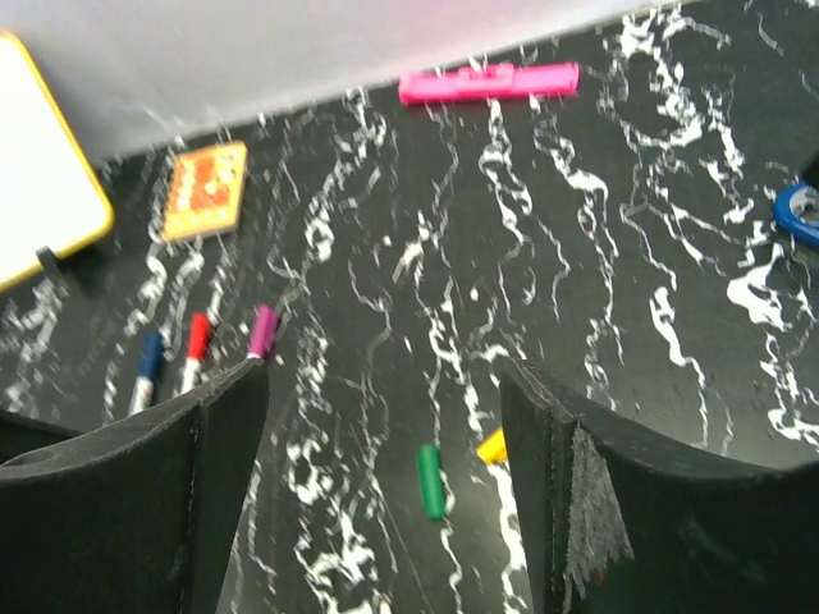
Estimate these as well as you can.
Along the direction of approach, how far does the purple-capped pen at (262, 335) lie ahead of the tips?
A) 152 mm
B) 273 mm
A)
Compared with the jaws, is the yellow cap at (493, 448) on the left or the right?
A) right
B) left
A)
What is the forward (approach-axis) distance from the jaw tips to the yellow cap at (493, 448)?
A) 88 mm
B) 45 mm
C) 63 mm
B)
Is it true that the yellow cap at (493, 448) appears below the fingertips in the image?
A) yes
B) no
A)
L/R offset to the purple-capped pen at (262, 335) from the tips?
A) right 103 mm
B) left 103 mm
B)
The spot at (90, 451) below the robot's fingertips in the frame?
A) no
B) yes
B)
